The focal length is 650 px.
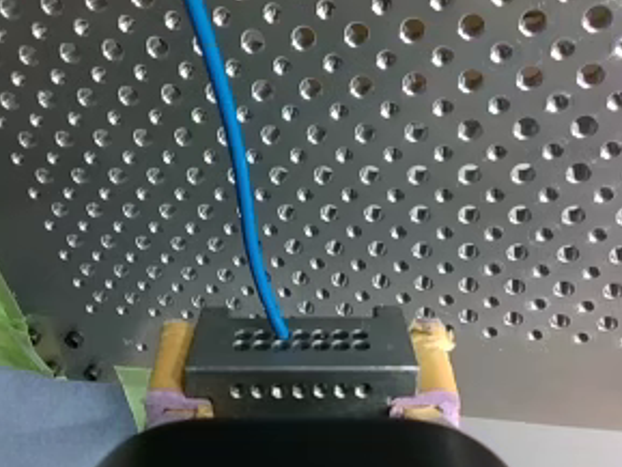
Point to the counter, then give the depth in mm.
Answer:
(485,136), 252 mm

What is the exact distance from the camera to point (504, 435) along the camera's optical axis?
365 millimetres

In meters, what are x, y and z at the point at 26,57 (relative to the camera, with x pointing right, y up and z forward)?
(-0.120, 0.075, 0.275)

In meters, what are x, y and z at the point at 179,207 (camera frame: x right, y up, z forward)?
(-0.062, 0.012, 0.306)

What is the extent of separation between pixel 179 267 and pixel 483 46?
18.2cm

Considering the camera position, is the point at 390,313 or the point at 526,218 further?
the point at 526,218

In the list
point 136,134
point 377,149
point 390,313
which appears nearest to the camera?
point 390,313

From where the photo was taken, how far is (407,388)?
0.364 feet

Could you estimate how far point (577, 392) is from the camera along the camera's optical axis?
1.073ft

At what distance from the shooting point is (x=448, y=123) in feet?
0.825

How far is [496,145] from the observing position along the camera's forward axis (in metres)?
0.253

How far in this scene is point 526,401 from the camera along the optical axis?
34.0 centimetres

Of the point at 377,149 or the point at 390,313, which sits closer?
the point at 390,313

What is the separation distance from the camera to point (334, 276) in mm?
316

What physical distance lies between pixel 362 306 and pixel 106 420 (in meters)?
0.243

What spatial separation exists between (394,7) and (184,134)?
0.106m

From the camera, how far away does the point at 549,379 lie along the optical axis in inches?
12.81

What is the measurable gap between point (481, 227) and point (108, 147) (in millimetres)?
168
